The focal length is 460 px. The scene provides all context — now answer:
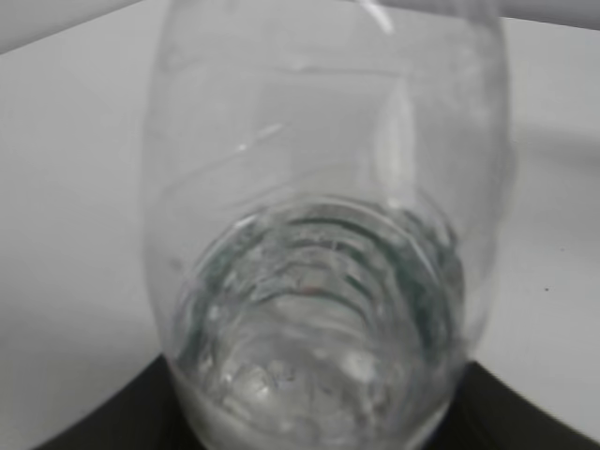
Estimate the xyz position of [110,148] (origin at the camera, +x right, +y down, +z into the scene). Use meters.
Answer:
(-0.110, -0.035, 0.268)

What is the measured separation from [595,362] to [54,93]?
13.50 inches

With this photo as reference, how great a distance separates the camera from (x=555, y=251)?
21.3 centimetres

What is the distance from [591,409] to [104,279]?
18.3 cm

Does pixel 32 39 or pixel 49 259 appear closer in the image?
pixel 49 259

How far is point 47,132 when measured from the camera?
0.279m

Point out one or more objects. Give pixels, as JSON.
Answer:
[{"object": "bottle", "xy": [323, 244]}]

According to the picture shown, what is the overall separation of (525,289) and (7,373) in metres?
0.197

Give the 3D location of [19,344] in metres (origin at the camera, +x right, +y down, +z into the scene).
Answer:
(-0.100, 0.048, 0.165)

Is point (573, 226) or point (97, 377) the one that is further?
point (573, 226)

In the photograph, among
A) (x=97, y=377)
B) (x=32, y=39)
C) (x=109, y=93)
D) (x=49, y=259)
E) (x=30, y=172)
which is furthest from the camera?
(x=32, y=39)

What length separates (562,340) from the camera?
0.174 m

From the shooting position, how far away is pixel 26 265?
0.195 meters

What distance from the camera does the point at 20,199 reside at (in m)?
0.229

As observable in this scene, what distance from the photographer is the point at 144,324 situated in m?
0.173

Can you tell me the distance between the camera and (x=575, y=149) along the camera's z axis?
0.286m

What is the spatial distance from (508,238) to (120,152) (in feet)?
0.696

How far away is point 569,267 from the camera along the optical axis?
205 millimetres
